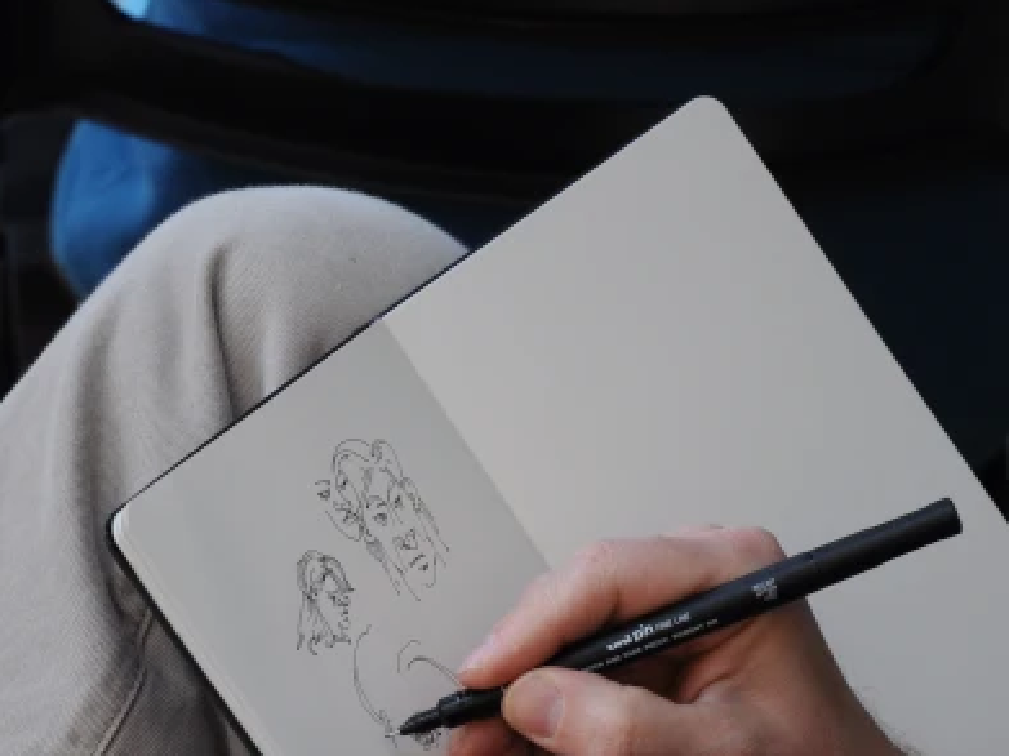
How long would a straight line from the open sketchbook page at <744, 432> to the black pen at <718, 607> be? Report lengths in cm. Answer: 9.5
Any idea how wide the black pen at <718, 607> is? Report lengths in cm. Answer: 1.0
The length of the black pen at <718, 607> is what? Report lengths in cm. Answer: 14.0
